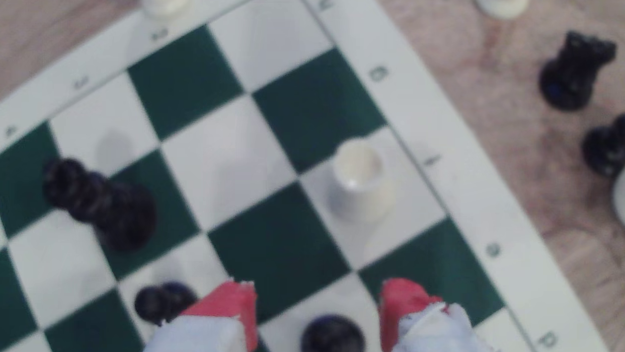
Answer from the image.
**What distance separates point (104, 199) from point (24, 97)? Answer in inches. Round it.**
4 in

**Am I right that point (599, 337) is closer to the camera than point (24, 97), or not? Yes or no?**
Yes

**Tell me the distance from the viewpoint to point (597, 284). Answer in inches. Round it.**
8 in

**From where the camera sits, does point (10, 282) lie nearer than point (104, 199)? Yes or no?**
No

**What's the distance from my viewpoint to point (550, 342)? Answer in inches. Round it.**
7 in

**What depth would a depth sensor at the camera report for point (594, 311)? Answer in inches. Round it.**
7 in

